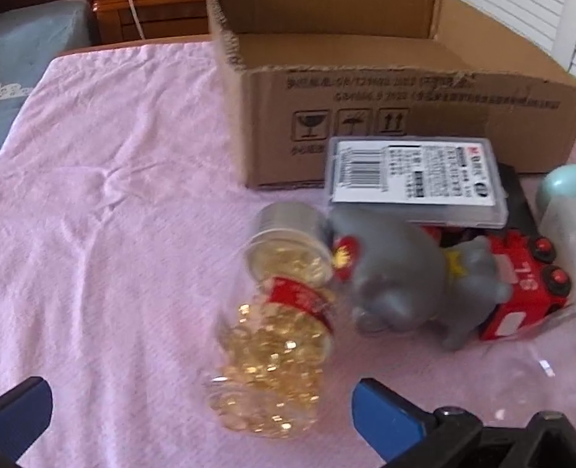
How much further away from here is the flat labelled case located at <415, 179> than the grey toy animal located at <406, 278>?
Answer: 2 inches
What is the distance between the camera and the open cardboard box located at <406, 105>?
Answer: 9 inches
What depth does the camera see the red toy truck located at <523, 291> at?
Answer: 7 inches
The spot at <303, 162> and the spot at <305, 418>: which one is nearer to the camera?
Answer: The spot at <305, 418>
